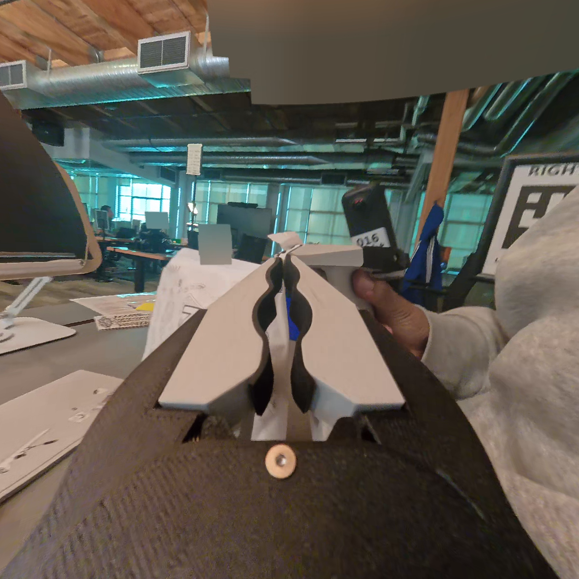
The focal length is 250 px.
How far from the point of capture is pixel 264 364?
75 mm

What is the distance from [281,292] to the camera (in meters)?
0.144

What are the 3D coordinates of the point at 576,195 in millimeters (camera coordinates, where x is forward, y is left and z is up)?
(189, -209, 69)

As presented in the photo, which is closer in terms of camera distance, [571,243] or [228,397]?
[228,397]

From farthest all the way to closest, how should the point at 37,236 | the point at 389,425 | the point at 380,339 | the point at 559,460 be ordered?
1. the point at 37,236
2. the point at 559,460
3. the point at 380,339
4. the point at 389,425

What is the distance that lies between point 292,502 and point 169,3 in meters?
4.507

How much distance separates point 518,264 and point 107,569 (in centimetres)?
26.6

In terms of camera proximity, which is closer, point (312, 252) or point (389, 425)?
point (389, 425)

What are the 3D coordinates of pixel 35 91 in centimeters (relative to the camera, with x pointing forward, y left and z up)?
(347.7, 355.6, 276.8)

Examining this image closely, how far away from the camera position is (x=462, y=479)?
0.052 meters

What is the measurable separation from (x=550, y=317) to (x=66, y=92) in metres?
5.296

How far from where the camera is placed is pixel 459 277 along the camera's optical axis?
178.1cm

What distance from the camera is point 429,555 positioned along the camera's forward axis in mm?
40

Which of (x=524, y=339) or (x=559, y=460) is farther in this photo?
(x=524, y=339)

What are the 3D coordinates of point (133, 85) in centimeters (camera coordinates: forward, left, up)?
(303.3, 189.8, 247.5)

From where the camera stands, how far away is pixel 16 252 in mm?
380

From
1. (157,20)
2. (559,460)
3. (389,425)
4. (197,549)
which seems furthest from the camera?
(157,20)

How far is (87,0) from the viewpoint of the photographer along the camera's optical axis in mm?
2549

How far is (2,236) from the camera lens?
0.367 m

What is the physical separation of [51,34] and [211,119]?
2310mm

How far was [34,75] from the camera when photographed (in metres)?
3.386

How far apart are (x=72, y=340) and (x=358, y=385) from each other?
0.576 m

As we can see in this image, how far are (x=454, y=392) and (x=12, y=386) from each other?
0.519 m
